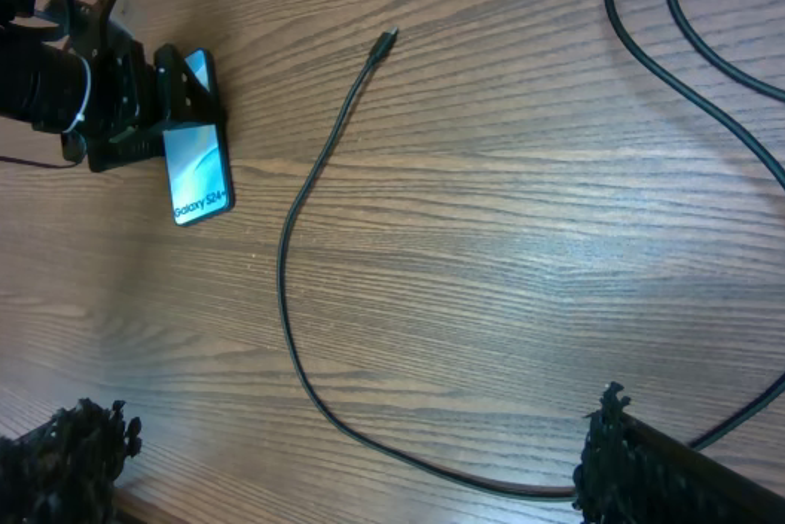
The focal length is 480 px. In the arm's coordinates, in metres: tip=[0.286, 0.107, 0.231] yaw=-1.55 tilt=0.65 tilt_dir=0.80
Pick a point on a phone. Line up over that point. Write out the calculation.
Phone: at (198, 151)
Where the gripper would land: (539, 315)
Gap right in the image ≈ -0.296 m
Gap up in the image ≈ 0.135 m
Image right, in the arm's axes = (cos(yaw), sin(yaw)) = (cos(-1.55), sin(-1.55)) = (0.021, -1.000)
Image up, in the arm's axes = (-sin(yaw), cos(yaw)) = (1.000, 0.021)
Move = gap right * image right + gap up * image up = -0.296 * (0.021, -1.000) + 0.135 * (1.000, 0.021) = (0.129, 0.299) m
Goal = tip + move = (0.286, 0.107) + (0.129, 0.299) = (0.415, 0.406) m
Distance to move = sqrt(0.129^2 + 0.299^2) = 0.326 m
Lined up already (within 0.02 m)? 0.326 >= 0.02, so no
